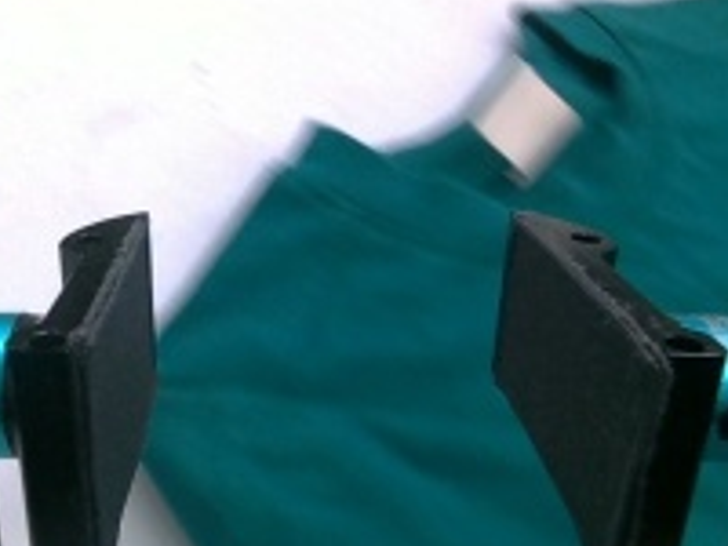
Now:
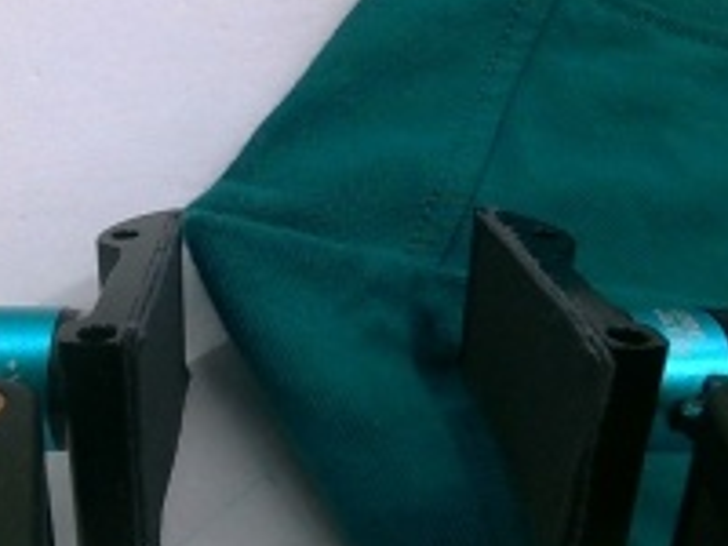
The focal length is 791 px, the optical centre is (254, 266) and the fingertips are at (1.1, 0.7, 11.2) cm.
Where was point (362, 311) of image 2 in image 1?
[228, 440]
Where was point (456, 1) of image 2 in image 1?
[289, 236]
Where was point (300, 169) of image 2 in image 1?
[188, 348]
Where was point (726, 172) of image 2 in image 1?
[461, 345]
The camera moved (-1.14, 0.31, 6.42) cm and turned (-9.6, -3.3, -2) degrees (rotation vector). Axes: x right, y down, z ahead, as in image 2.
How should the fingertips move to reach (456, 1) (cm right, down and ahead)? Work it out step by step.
Match in image 1: (289, 236)
Lens distortion: small
Corrected for the turn = (289, 236) rotated by (9.6, 3.3, 2) degrees = (340, 103)
Shift in x = 340 - 456 = -116 px
Pixels from centre = 340 - 254 = 86 px
Depth = (focal length × move right - pixels from centre × move ahead) / shift = (791 × (-1.14) - 86 × 6.42) / (-116) = (-901.74 - 552.12) / (-116) = -1453.86 / (-116) = 12.5 cm
Right of the camera = (x - centre x) × depth / focal length = (456 - 254) × 12.5 / 791 = 3.2 cm
Down from the camera = (y - centre y) × depth / focal length = (1 - 266) × 12.5 / 791 = -4.2 cm
From the fingertips = (right, down, depth) - fingertips = (3.2, -4.2, 12.5) - (1.1, 0.7, 11.2) = (2.1, -4.9, 1.3) cm
Between the fingers? no
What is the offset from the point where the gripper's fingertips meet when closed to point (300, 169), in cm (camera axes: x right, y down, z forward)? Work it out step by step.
Match in image 1: (188, 348)
Lens distortion: small
Corrected for the turn = (188, 348) rotated by (9.6, 3.3, 2) degrees = (233, 214)
Shift in x = 233 - 300 = -67 px
Pixels from centre = 233 - 254 = -21 px
Depth = (focal length × move right - pixels from centre × move ahead) / shift = (791 × (-1.14) - (-21) × 6.42) / (-67) = (-901.74 - (-134.82)) / (-67) = -766.92 / (-67) = 11.4 cm
Right of the camera = (x - centre x) × depth / focal length = (300 - 254) × 11.4 / 791 = 0.7 cm
Down from the camera = (y - centre y) × depth / focal length = (169 - 266) × 11.4 / 791 = -1.4 cm
From the fingertips = (right, down, depth) - fingertips = (0.7, -1.4, 11.4) - (1.1, 0.7, 11.2) = (-0.4, -2.1, 0.2) cm
Between the fingers? no
